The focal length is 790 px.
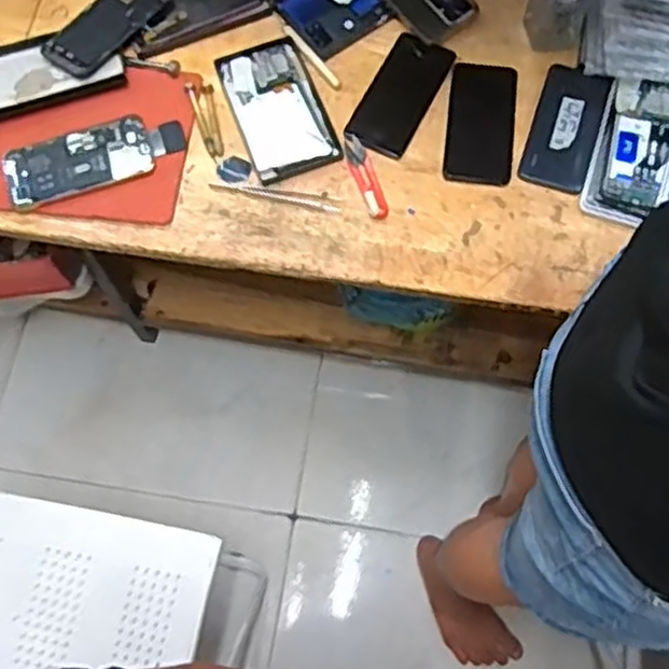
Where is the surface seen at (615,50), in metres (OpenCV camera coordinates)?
(0.294, -0.298, 0.822)

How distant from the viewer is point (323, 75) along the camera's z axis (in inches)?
35.39

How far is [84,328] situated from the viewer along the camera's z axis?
4.989 feet

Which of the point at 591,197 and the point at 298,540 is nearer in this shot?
the point at 591,197

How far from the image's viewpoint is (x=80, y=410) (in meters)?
1.485

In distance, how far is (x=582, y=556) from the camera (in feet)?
2.038

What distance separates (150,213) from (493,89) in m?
0.406

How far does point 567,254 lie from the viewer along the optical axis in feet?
2.717

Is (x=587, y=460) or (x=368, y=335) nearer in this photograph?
(x=587, y=460)

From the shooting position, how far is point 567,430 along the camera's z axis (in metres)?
0.594

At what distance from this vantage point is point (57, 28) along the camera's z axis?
91.6 cm

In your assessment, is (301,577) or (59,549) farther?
(301,577)

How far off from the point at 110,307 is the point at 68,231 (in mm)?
595

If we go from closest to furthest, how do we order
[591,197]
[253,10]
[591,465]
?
[591,465], [591,197], [253,10]

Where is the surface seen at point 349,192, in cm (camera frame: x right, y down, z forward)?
(1.6, -15.4, 85.4)

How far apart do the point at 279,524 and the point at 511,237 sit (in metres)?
0.770

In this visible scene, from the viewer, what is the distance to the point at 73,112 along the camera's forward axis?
2.864 feet

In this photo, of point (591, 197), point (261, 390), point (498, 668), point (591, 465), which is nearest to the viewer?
point (591, 465)

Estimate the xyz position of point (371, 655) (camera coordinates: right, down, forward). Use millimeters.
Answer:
(61, 530, 1323)

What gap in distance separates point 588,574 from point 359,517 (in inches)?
32.26

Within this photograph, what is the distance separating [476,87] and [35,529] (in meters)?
0.767

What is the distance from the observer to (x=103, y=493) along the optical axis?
1381 mm

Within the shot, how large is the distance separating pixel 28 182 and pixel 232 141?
22.3 centimetres
